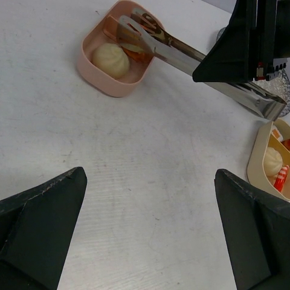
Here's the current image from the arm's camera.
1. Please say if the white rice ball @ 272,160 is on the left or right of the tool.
Right
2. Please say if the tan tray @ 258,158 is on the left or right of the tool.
Right
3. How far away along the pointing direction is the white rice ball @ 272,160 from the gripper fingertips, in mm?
190 mm
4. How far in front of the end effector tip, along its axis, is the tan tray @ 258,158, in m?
0.187 m
